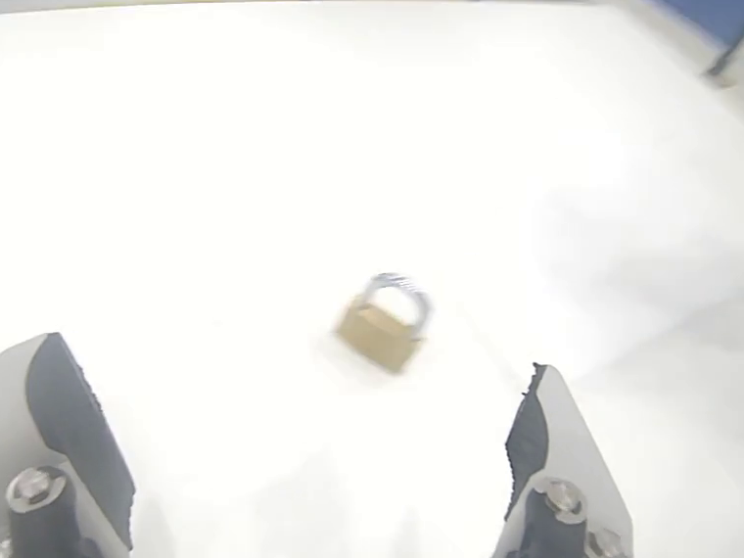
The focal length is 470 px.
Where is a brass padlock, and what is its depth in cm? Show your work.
Location: (380, 333)
Edges: (354, 296), (421, 341)
Span in the image = sqrt((421 - 354)^2 + (341 - 296)^2) = 81 px
Real span: about 4.2 cm
Distance = focal length * real span / span in the image = 470 * 4.2 / 81 = 24.4 cm
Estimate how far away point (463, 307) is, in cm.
30.0
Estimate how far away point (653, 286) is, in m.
0.346
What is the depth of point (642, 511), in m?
0.256
